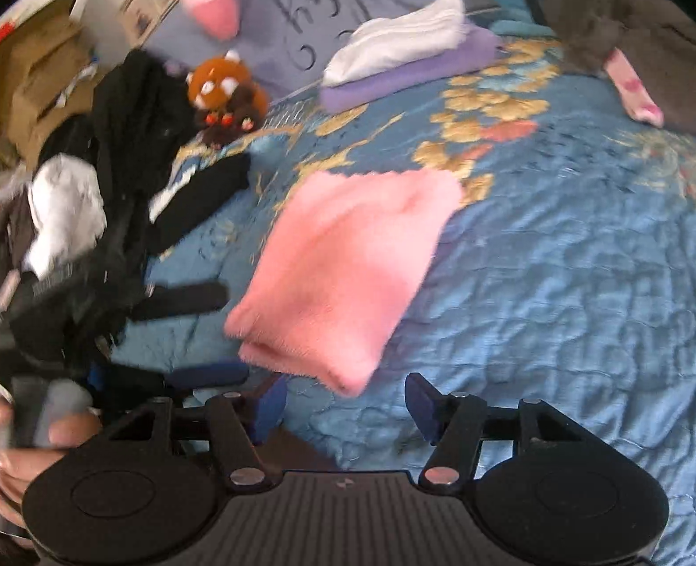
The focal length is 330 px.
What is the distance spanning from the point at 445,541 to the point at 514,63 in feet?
1.507

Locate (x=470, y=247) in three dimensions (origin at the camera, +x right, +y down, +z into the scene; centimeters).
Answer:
(8.3, -2.5, 21.1)

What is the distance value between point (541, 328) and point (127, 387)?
0.259m

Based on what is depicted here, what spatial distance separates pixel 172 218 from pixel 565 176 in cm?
63.4

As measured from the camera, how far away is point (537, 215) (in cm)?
19.4

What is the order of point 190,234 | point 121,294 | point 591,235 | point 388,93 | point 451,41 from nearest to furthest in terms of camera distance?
point 121,294 < point 591,235 < point 451,41 < point 388,93 < point 190,234

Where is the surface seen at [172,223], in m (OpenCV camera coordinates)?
(-0.338, -0.118, 0.563)

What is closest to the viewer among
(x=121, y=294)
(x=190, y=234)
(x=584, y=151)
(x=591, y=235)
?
(x=121, y=294)

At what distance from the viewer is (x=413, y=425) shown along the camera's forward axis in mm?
169

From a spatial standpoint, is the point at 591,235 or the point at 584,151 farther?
the point at 584,151

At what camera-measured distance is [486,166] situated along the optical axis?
0.790 feet

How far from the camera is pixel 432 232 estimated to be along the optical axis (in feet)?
0.665

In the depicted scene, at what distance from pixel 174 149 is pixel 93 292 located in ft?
2.676

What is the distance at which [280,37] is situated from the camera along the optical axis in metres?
0.611

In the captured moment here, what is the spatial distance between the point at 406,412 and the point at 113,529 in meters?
0.165

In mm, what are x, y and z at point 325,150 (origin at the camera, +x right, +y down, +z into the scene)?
(-29, -175, 409)

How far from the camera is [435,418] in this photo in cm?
9.0

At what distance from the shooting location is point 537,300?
0.168m

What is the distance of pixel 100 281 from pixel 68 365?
0.070 metres

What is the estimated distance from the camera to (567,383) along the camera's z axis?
0.136 metres

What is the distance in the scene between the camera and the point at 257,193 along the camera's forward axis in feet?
1.856

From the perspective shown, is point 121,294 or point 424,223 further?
point 424,223

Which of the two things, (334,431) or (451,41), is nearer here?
(334,431)
